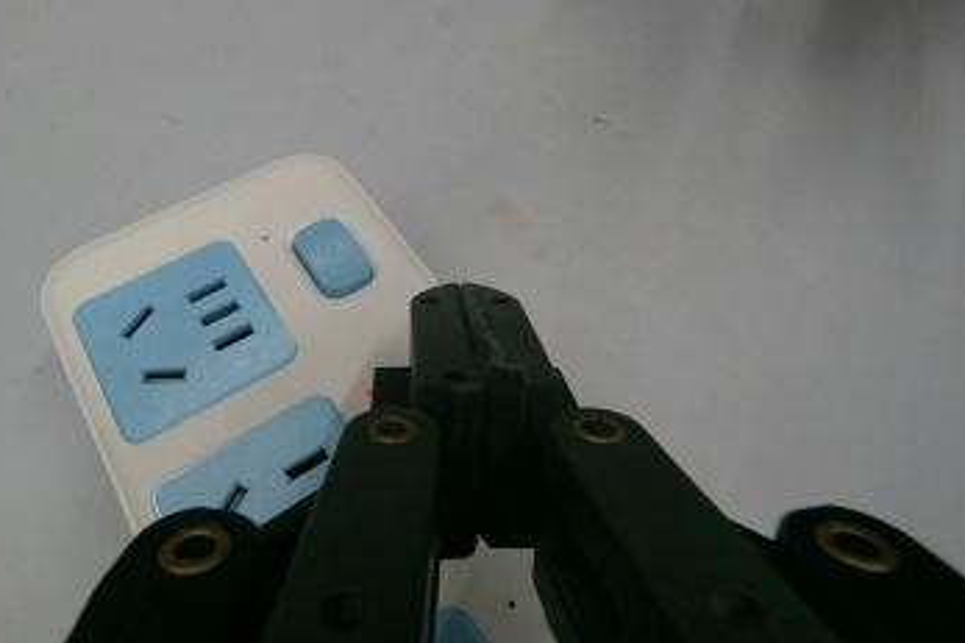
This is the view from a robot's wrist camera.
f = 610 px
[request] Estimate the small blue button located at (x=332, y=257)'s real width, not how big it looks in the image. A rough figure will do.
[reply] 12 millimetres
